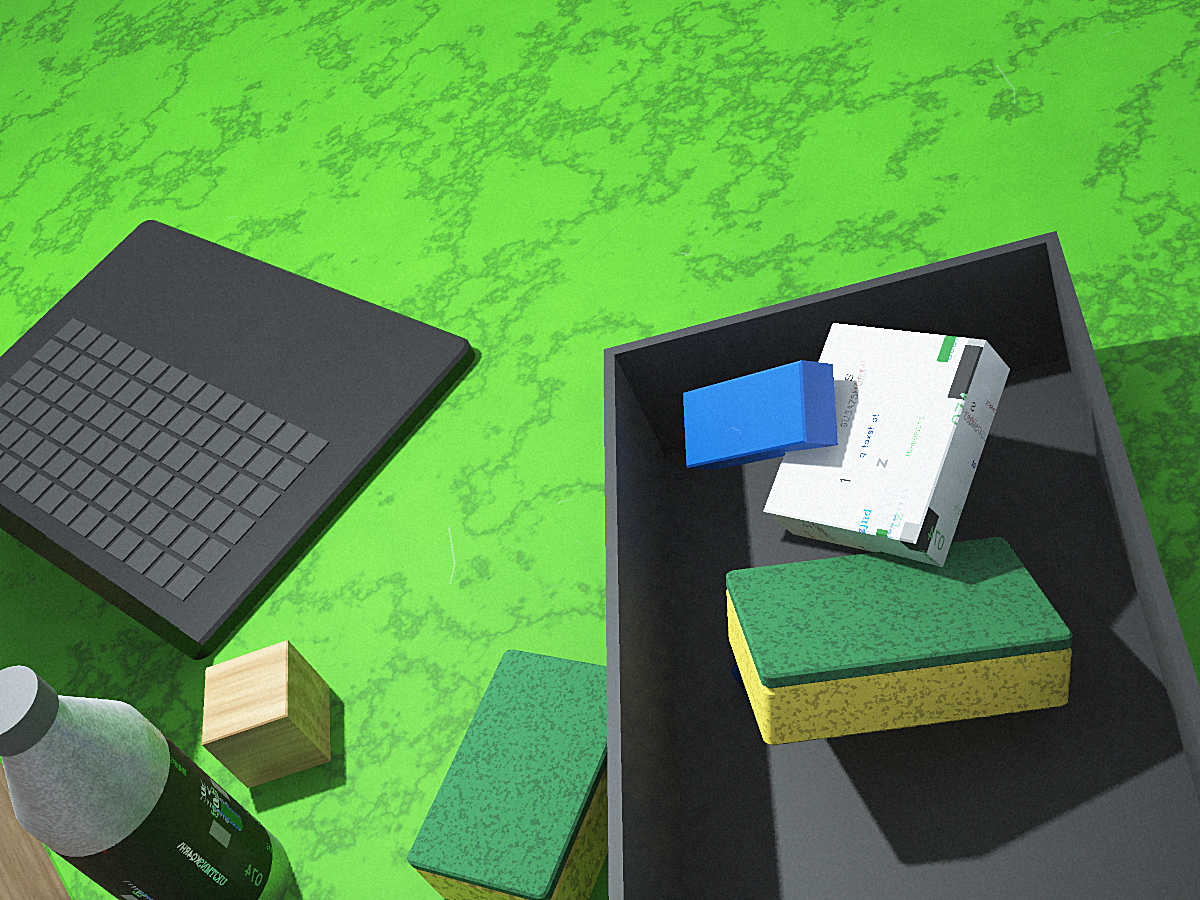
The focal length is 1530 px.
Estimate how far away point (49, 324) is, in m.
0.976
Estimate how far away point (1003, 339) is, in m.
0.675
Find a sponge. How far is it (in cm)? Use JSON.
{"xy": [524, 788], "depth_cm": 60.0}
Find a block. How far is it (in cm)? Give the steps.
Location: (761, 416)
Endpoints: (751, 374), (768, 458)
Apparent span = √((768 - 751)² + (458 - 374)²) = 86 px
Actual span ≈ 3.5 cm
Depth = focal length · actual span / apparent span = 1530 · 3.5 / 86 = 62.3 cm
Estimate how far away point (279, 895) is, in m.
0.646
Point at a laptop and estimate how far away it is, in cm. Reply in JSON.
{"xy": [202, 425], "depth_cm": 85.3}
